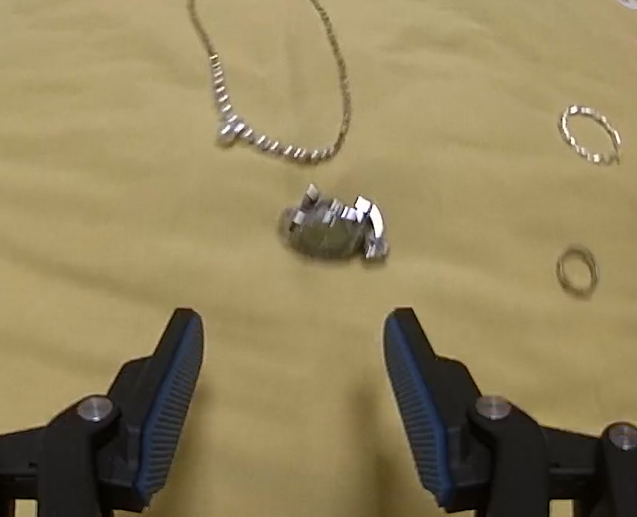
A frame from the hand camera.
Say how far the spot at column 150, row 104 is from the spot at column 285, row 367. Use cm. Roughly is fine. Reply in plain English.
The direct distance between the spot at column 150, row 104 and the spot at column 285, row 367 works out to 13 cm.
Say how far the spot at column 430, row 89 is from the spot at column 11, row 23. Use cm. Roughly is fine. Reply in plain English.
The direct distance between the spot at column 430, row 89 and the spot at column 11, row 23 works out to 25 cm.
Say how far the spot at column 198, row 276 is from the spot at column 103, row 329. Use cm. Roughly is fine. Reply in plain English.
The direct distance between the spot at column 198, row 276 and the spot at column 103, row 329 works out to 4 cm.
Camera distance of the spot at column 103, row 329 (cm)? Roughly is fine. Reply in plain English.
Measured from the camera, the spot at column 103, row 329 is 15 cm away.
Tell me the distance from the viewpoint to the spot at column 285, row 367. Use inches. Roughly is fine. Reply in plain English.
From the lens, the spot at column 285, row 367 is about 6 in away.
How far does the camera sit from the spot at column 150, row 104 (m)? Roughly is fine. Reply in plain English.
In camera coordinates, the spot at column 150, row 104 has a depth of 0.19 m.
